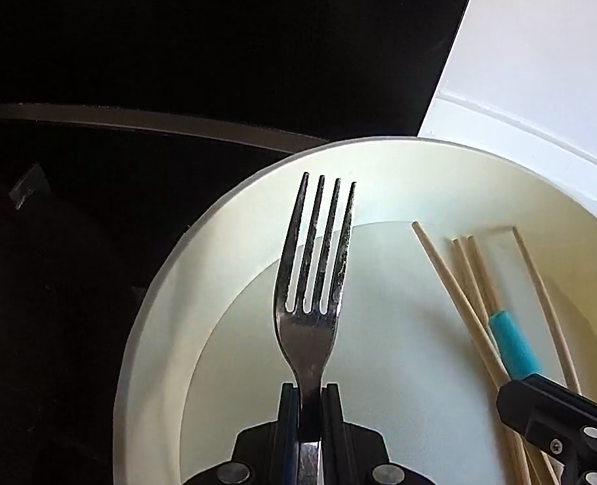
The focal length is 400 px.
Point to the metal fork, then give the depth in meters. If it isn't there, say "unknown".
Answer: [310, 334], 0.125 m
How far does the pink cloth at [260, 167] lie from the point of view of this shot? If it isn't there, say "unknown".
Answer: unknown
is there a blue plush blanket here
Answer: No.
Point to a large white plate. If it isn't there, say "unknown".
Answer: [440, 170]
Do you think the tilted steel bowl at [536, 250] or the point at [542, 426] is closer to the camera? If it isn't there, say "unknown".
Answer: unknown
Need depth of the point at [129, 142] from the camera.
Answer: Around 0.303 m.
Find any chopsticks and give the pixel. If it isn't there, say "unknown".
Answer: [466, 289]
